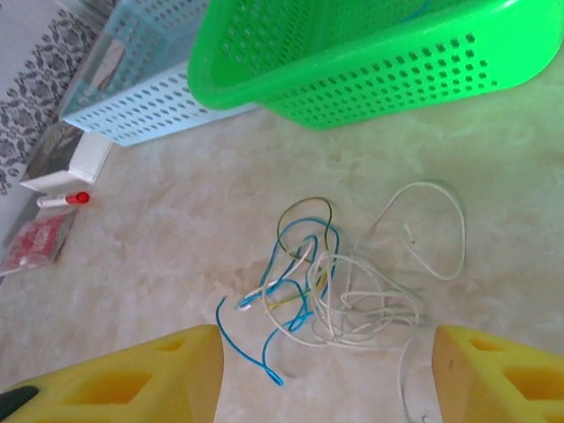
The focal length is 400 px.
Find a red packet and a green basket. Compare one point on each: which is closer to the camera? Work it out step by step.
Red packet: at (37, 245), depth ≈ 54.2 cm
Green basket: at (327, 55), depth ≈ 20.1 cm
Depths: 20.1 < 54.2
Closer: green basket
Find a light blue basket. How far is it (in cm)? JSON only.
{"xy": [129, 96], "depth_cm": 39.7}
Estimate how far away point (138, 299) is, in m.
0.371
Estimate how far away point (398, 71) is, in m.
0.219
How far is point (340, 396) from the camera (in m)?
0.222
